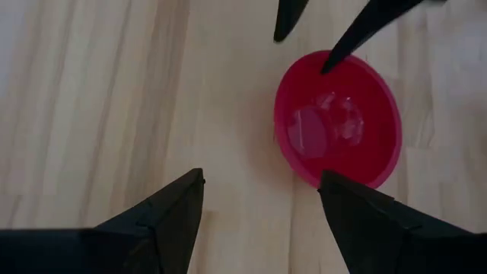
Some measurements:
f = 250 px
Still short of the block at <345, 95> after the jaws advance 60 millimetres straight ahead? not in this picture
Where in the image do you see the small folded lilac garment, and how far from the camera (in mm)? small folded lilac garment not found
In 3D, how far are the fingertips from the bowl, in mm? 154 millimetres
